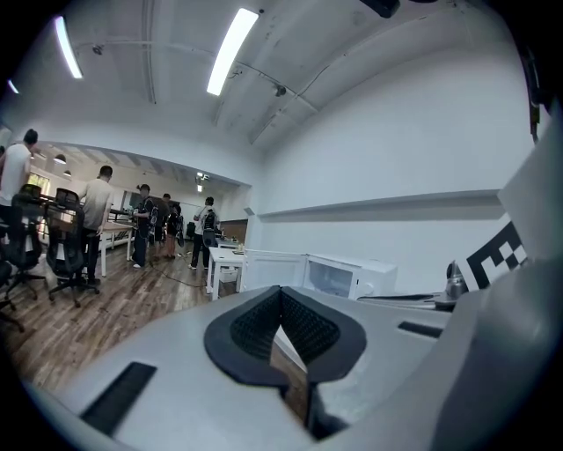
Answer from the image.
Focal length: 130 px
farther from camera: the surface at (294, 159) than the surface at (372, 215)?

yes

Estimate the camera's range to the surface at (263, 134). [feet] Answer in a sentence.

The distance between the lens and the surface at (263, 134) is 8.2ft.

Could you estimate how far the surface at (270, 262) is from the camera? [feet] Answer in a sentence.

Measured from the camera, the surface at (270, 262) is 2.2ft away.

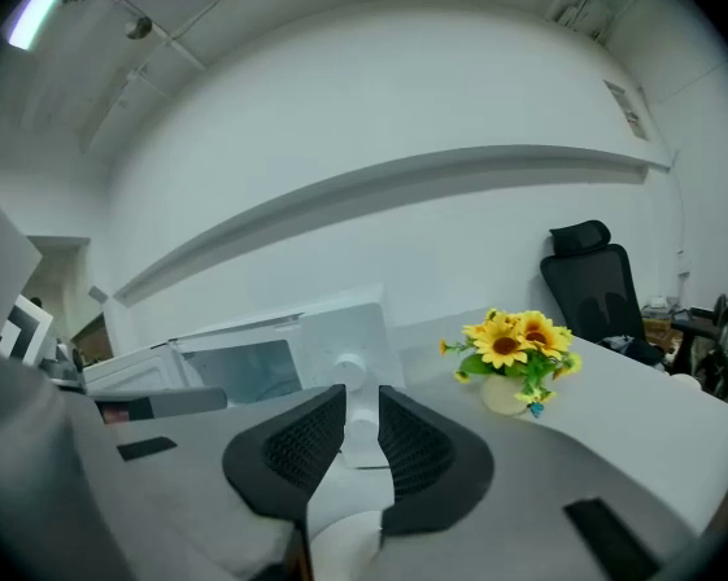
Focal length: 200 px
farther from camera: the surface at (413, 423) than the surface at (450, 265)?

no

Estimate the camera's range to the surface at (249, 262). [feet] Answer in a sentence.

The distance between the lens and the surface at (249, 262) is 3.4ft.

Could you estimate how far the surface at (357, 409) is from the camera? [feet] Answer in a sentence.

Measured from the camera, the surface at (357, 409) is 0.7ft away.

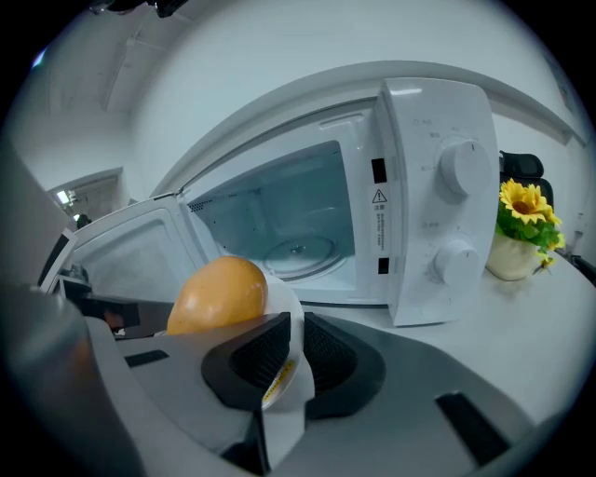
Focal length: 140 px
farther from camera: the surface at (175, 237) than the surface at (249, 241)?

no

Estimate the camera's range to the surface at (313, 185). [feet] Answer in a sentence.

The distance between the lens and the surface at (313, 185) is 1.3ft.

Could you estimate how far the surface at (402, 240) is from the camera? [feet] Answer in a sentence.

Measured from the camera, the surface at (402, 240) is 0.4ft away.

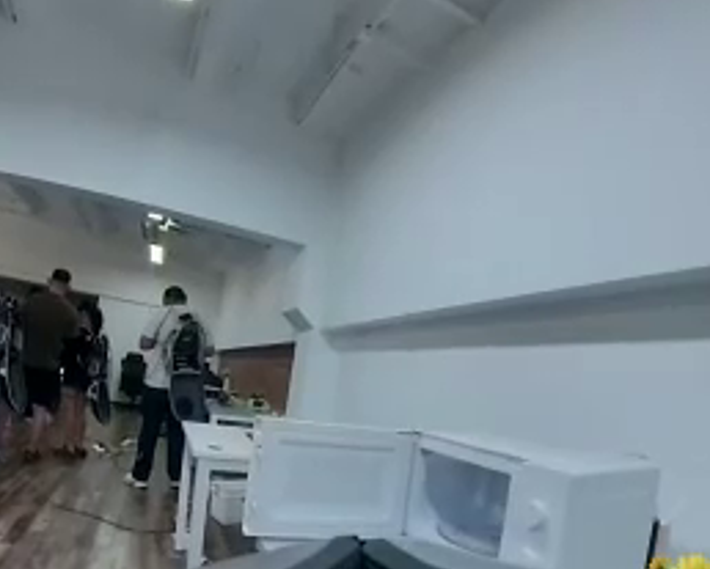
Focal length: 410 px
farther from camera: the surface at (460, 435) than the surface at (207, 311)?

no

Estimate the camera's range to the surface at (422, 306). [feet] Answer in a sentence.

The distance between the lens and the surface at (422, 306) is 6.6ft.

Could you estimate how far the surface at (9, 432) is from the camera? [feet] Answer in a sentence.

Measured from the camera, the surface at (9, 432) is 9.8ft away.

